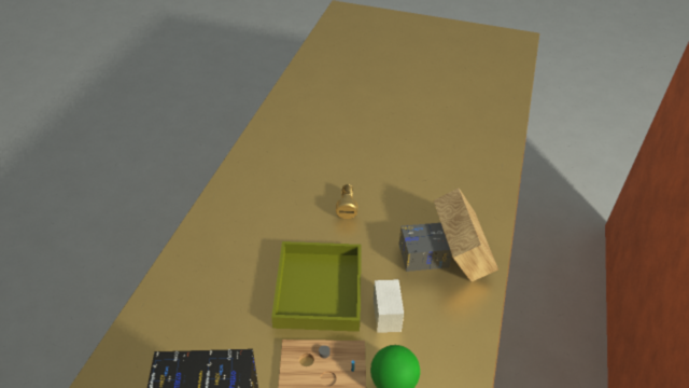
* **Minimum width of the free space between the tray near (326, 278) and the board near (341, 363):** 2 cm
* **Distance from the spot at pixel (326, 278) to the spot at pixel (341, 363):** 16 cm
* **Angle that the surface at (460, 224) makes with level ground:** 32 degrees
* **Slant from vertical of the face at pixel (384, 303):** 90 degrees
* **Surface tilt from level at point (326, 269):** 0 degrees
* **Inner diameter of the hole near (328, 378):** 2 cm
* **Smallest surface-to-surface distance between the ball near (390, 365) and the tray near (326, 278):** 6 cm
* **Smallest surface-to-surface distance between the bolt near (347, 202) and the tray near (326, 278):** 8 cm
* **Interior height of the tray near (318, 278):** 2 cm
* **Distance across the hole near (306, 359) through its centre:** 2 cm
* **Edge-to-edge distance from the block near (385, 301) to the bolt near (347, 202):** 17 cm
